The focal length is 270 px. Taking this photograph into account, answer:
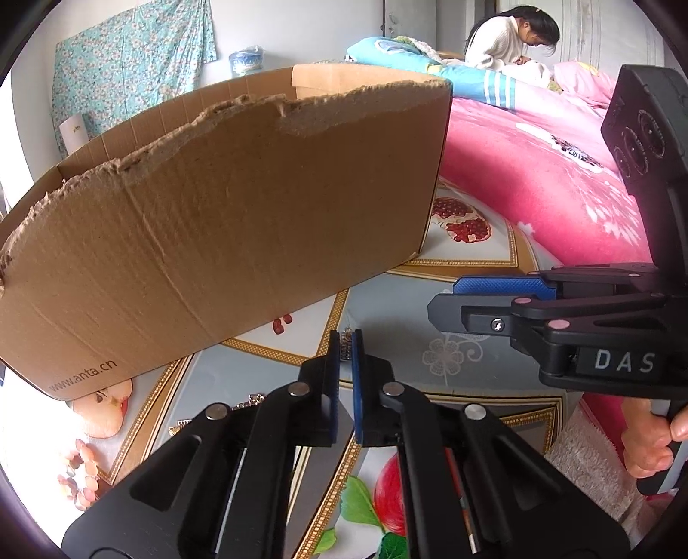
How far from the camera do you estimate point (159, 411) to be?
0.106m

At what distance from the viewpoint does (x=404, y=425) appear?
0.201 feet

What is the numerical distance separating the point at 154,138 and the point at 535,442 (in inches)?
14.95

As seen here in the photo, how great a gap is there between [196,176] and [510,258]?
204 millimetres

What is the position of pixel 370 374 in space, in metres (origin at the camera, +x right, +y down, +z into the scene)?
(0.009, 0.036, 0.090)

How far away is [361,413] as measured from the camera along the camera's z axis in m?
0.072

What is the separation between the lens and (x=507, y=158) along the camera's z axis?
249mm

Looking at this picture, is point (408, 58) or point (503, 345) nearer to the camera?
point (503, 345)

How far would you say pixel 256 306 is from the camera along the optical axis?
13.1 cm

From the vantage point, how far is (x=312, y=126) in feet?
0.262

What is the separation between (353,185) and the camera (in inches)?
4.24

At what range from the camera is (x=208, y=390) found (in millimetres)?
118

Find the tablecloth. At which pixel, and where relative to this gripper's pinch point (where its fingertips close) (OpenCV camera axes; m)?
[430, 353], offset (0.047, 0.008, 0.004)

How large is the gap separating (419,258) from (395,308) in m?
0.045

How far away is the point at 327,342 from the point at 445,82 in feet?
0.479

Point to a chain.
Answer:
(250, 401)

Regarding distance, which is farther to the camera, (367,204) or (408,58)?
(408,58)

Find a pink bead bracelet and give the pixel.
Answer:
(80, 473)

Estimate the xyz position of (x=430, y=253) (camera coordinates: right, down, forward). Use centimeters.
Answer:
(6.1, -1.4, 18.2)

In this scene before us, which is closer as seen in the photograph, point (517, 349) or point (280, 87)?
point (517, 349)

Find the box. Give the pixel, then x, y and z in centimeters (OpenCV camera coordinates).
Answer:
(224, 224), at (-4.4, -1.8, 8.9)
